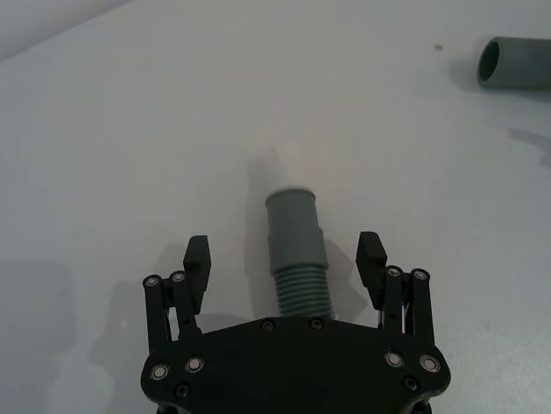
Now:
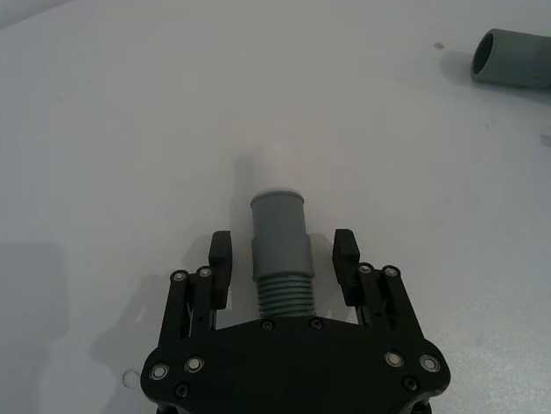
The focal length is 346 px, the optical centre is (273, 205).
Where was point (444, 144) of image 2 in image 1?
[452, 147]
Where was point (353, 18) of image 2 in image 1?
[362, 29]
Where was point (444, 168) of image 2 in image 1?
[452, 171]
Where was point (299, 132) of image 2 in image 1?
[311, 137]
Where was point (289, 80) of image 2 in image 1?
[301, 87]
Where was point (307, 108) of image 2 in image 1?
[319, 114]
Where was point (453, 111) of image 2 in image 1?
[460, 116]
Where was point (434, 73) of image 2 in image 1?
[441, 79]
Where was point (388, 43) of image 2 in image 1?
[396, 51]
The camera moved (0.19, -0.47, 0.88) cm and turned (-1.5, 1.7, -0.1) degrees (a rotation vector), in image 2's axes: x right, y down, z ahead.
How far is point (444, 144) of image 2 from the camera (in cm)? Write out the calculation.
In image 1: (452, 147)
Lens distortion: small
With the camera's turn undone = (452, 147) rotated by (1.5, -1.7, 0.1) degrees = (440, 139)
Parallax in y = 139 - 144 = -5 px, too small to triangulate
Depth by eye ≈ 21.1 cm
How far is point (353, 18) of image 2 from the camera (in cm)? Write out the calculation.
In image 1: (362, 29)
Lens distortion: small
With the camera's turn undone = (362, 29) rotated by (1.5, -1.7, 0.1) degrees = (353, 19)
Parallax in y = 19 - 18 = 1 px, too small to triangulate
Depth by eye ≈ 24.3 cm
